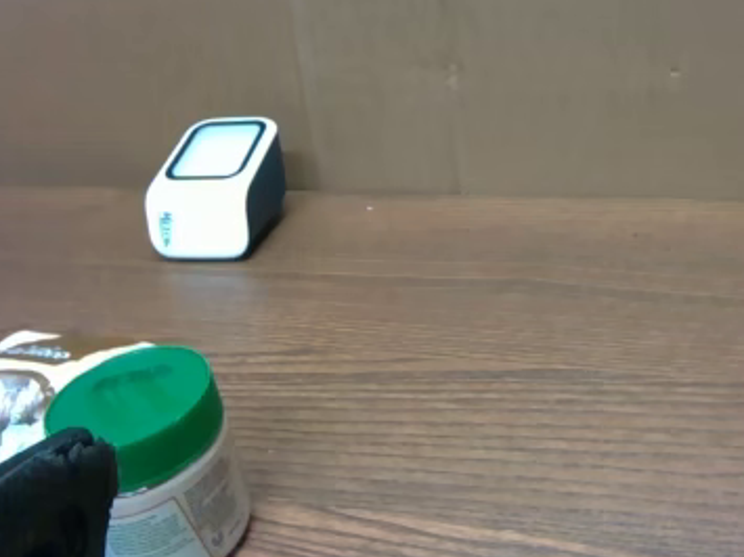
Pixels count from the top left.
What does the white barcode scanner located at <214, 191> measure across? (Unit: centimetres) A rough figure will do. 11
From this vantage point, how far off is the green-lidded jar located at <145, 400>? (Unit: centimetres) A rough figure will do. 27
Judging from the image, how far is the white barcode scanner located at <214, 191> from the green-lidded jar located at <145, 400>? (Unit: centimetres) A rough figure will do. 30
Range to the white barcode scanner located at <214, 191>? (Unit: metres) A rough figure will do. 0.55
